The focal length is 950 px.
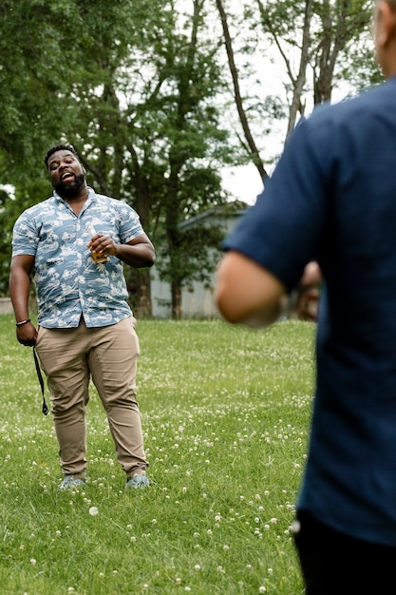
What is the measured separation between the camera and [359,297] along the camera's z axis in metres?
1.91

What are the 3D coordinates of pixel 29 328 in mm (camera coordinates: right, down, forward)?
(-1158, 213, 6578)

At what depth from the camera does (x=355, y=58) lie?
37656mm

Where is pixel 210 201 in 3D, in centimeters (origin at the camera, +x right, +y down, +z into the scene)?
(53, -413, 4131)

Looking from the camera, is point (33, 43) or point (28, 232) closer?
point (28, 232)

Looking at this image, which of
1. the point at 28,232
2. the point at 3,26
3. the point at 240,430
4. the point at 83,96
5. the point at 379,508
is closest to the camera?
the point at 379,508

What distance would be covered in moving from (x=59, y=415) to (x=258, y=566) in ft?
7.70

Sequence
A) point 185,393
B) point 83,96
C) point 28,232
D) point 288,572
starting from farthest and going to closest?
point 83,96 > point 185,393 > point 28,232 > point 288,572

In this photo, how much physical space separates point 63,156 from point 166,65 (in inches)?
1315

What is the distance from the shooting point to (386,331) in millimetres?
1893

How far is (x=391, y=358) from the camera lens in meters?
1.90

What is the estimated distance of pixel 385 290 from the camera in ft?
6.17

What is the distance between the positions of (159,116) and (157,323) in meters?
12.8

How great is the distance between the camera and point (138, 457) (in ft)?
22.0

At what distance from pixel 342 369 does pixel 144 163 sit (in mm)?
38852

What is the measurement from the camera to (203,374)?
1521 centimetres

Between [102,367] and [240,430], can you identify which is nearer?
[102,367]

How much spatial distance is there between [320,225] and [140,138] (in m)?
36.1

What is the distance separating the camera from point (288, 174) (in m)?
1.84

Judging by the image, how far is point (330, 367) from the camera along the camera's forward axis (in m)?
1.97

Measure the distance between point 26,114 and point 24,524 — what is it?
22366 millimetres

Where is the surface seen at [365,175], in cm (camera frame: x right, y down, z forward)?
(32, -24, 185)
